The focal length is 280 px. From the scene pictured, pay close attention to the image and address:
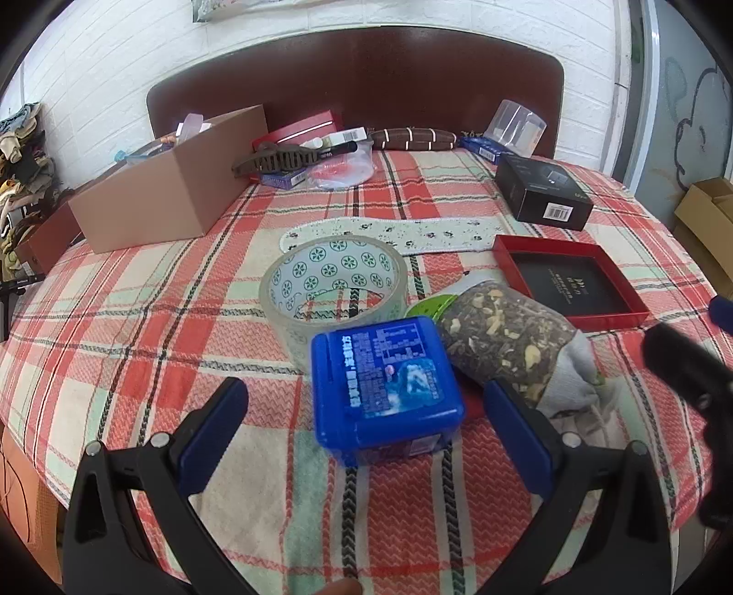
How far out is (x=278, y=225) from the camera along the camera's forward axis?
272 millimetres

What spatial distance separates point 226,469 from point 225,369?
0.07m

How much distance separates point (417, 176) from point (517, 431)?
318 millimetres

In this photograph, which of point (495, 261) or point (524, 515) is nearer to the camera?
point (524, 515)

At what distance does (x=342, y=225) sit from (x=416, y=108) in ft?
0.98

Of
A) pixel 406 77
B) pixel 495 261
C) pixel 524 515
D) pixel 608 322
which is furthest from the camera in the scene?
pixel 406 77

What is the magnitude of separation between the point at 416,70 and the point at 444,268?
36.6cm

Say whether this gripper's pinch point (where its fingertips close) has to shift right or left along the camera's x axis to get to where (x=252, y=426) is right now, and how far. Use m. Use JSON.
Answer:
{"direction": "left", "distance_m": 0.061}

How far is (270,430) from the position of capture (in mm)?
129

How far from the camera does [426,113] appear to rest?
1.278 ft

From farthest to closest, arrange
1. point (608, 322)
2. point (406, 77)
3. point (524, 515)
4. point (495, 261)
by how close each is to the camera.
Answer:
point (406, 77)
point (495, 261)
point (608, 322)
point (524, 515)

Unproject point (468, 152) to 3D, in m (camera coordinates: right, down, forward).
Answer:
(0.163, -0.237, 0.385)

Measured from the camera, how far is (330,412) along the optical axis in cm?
9.3

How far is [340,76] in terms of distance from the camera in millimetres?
343

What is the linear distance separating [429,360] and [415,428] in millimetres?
27

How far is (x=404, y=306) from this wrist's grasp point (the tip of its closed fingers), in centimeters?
4.3

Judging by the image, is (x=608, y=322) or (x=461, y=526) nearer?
(x=461, y=526)

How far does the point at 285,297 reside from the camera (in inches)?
6.86

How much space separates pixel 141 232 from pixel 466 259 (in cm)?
37.6

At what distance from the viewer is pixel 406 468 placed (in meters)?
0.11

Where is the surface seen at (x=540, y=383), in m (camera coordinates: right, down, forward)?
(0.075, 0.036, 0.101)

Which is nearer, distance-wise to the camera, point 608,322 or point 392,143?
point 608,322

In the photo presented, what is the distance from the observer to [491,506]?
9.5cm

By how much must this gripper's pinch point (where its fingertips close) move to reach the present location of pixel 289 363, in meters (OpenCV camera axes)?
(-0.046, 0.003, 0.029)

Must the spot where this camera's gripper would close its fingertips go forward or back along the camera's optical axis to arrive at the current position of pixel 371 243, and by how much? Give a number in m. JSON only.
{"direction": "forward", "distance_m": 0.045}

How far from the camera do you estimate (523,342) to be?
0.362 feet

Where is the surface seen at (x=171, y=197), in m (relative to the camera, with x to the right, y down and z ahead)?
(-0.209, -0.110, 0.232)
